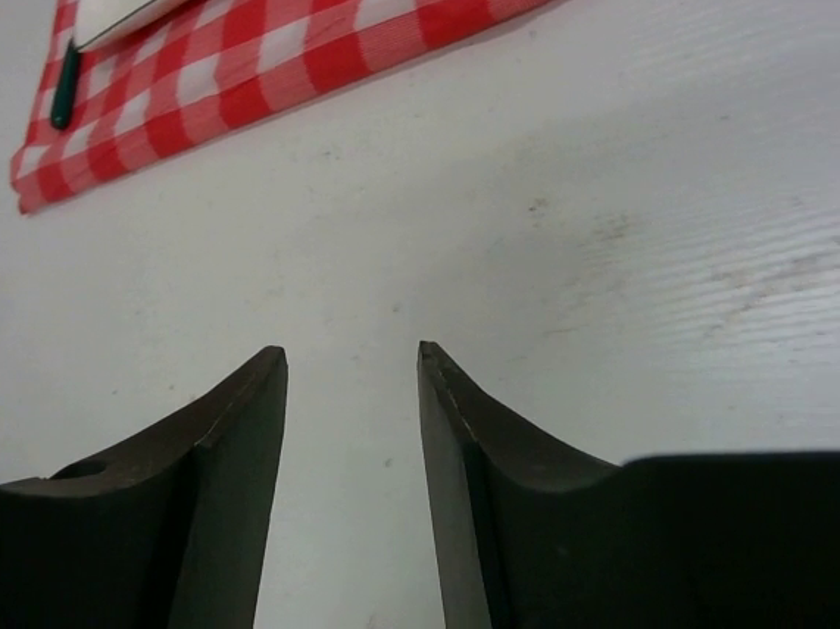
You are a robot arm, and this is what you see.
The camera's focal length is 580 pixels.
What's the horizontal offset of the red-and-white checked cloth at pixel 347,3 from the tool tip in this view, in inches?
Left 0.2 inches
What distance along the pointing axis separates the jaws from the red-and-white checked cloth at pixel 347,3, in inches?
8.1 inches
